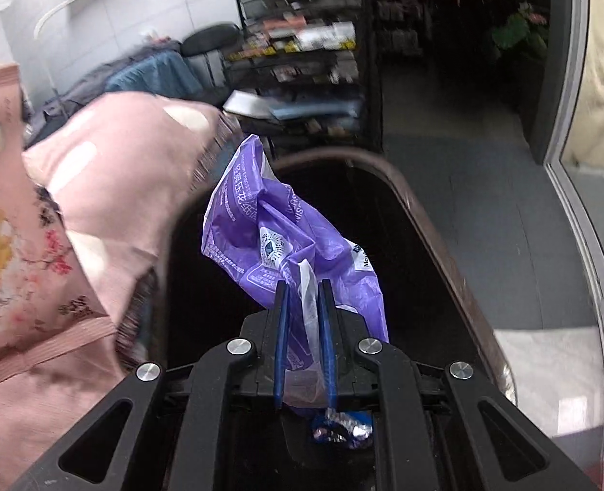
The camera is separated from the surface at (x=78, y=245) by 158 millimeters.
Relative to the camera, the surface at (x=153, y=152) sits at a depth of 282 millimeters.
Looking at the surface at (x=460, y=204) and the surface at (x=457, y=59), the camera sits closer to the surface at (x=460, y=204).
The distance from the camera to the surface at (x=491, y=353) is 137 millimeters.
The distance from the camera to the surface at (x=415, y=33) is 2254 millimeters.
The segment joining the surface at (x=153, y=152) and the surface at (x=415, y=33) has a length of 3095 millimeters.
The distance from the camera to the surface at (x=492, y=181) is 1117 millimeters.
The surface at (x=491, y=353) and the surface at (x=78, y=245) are 265 millimeters apart.
